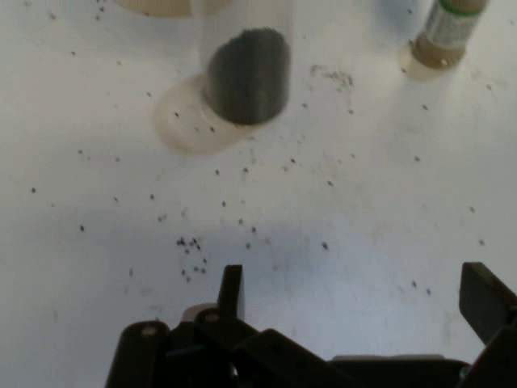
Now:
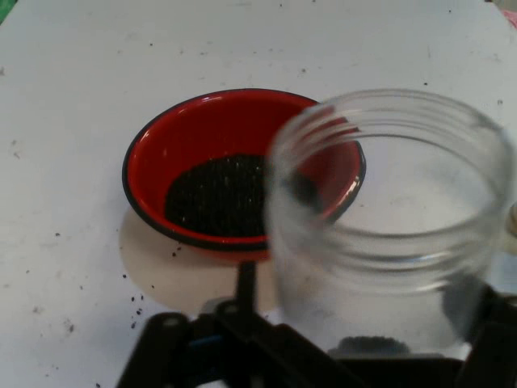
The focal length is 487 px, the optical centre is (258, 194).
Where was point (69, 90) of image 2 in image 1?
out of view
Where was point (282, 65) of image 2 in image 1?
out of view
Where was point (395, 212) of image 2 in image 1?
out of view
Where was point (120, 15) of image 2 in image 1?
out of view
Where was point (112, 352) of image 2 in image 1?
[86, 33]
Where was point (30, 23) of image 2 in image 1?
out of view
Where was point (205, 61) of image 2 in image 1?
out of view
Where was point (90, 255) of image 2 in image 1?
out of view
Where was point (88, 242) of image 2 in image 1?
out of view
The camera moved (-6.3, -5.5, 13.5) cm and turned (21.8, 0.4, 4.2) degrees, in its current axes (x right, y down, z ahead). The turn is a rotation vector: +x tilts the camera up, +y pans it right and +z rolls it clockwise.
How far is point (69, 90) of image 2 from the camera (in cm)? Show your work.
In image 1: out of view, so can't triangulate
Depth by eye ~ 49.6 cm
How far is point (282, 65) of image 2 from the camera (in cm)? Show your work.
In image 1: out of view, so can't triangulate
Depth by eye ~ 51.1 cm
